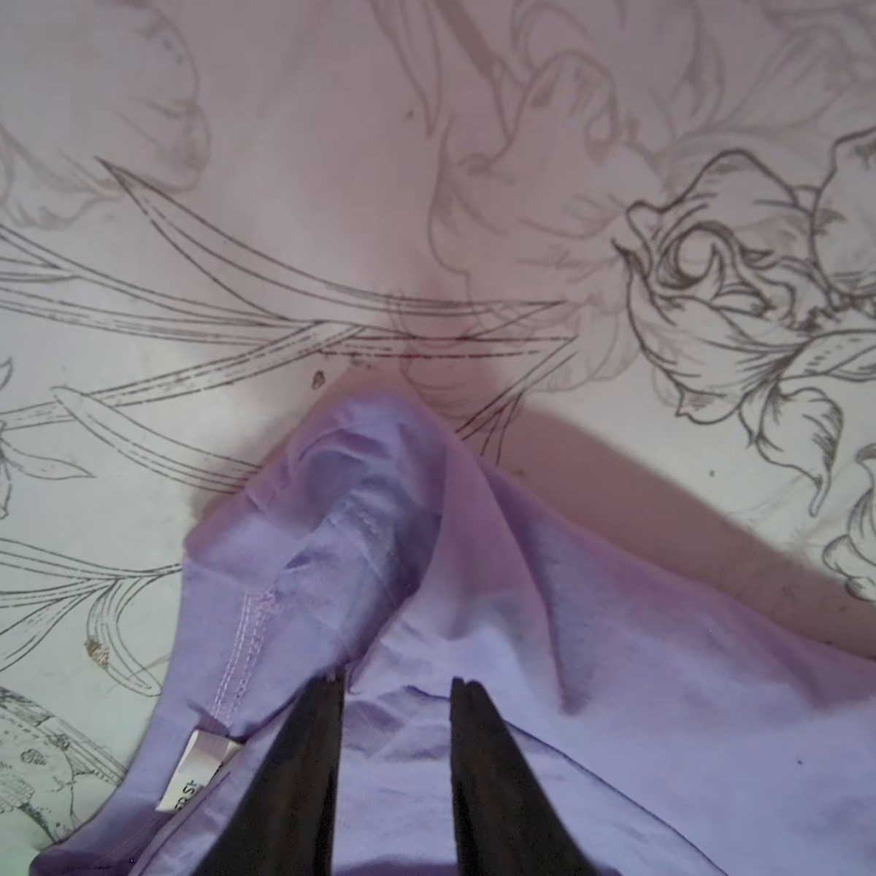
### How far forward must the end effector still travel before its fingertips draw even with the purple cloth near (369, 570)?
3.3 centimetres

